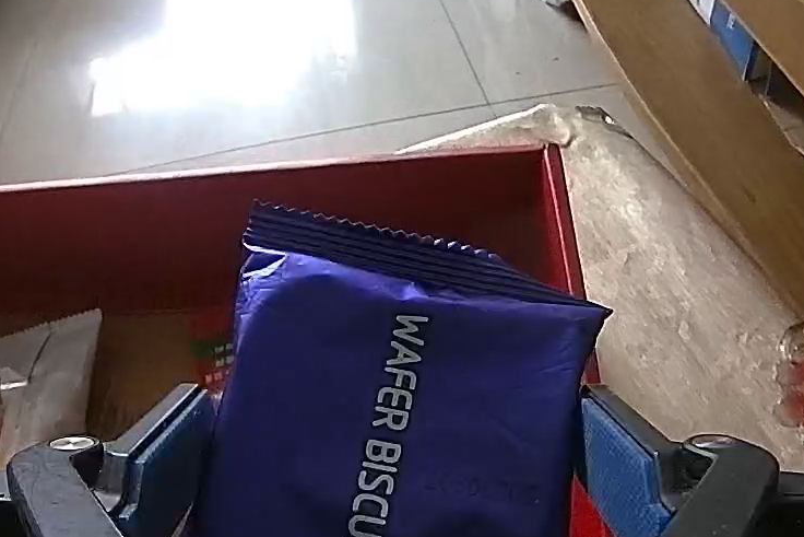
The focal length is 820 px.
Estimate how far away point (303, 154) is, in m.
0.825
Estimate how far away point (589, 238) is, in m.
0.332
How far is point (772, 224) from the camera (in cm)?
53.4
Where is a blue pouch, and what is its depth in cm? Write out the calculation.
Pixel: (390, 462)
Edges: (217, 416), (569, 487)
Apparent size = sqrt((569 - 217)^2 + (487 - 416)^2) = 359 px
Actual size: about 5.8 cm
Depth = focal length * actual size / apparent size = 820 * 5.8 / 359 = 13.2 cm
